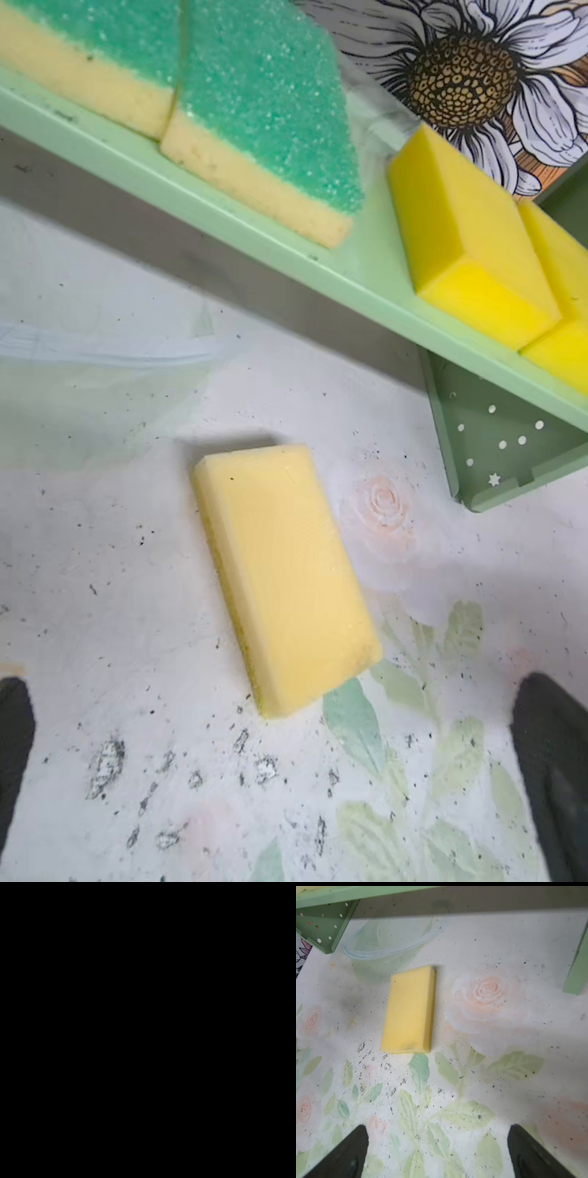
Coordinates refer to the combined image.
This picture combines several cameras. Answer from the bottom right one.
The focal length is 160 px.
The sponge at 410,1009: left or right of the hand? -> left
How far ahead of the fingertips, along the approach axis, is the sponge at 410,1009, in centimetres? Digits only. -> 15.9
